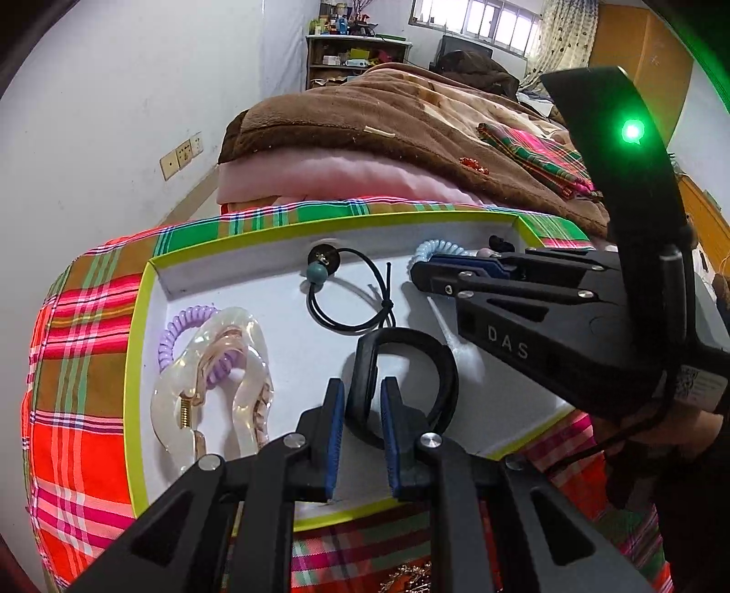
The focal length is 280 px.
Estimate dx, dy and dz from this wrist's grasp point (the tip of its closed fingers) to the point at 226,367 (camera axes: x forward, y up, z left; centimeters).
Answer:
(0.4, 0.6, 7.0)

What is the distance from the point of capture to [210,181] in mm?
1005

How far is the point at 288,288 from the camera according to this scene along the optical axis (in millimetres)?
172

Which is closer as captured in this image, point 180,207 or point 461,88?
point 180,207

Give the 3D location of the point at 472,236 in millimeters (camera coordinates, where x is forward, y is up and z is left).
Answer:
(203, 61, -88)

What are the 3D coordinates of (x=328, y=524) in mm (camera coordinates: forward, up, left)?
(79, -75, 12)

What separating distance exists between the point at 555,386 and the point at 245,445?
0.358 ft

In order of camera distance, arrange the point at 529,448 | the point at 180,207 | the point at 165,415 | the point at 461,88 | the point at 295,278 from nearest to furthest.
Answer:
the point at 165,415 < the point at 529,448 < the point at 295,278 < the point at 180,207 < the point at 461,88

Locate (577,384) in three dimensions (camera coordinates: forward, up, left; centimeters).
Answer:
(6.2, -2.1, -6.3)

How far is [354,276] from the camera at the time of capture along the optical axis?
7.16 inches

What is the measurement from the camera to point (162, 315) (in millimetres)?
147

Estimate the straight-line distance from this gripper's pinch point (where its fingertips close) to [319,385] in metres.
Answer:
0.023

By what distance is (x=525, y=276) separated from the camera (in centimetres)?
14.6

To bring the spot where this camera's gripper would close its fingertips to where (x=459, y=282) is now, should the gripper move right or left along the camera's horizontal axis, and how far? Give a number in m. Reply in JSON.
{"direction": "right", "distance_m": 0.048}

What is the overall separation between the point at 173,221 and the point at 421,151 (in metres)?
0.977

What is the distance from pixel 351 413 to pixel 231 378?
6.8 cm

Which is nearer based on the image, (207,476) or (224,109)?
(207,476)

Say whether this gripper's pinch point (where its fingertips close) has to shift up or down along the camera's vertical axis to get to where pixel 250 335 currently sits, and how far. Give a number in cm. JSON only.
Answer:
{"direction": "up", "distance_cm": 2.6}

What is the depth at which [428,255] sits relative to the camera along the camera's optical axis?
190 millimetres

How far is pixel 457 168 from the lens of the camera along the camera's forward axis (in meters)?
0.324

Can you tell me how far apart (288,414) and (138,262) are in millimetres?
172

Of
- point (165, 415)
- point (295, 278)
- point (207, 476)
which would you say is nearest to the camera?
point (207, 476)

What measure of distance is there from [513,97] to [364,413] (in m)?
2.446

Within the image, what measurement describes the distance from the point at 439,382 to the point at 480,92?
166.6 centimetres

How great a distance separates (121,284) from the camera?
157 mm

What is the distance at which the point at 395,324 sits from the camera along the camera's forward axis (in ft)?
0.539
